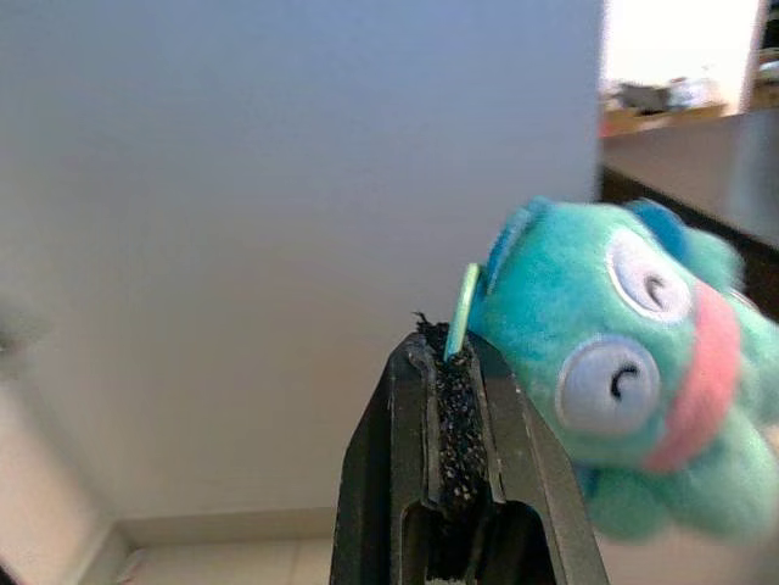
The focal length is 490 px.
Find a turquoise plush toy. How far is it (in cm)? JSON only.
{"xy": [615, 311], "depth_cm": 10.5}
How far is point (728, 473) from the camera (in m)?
0.11
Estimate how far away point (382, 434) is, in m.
0.07
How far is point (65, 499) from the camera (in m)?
0.85
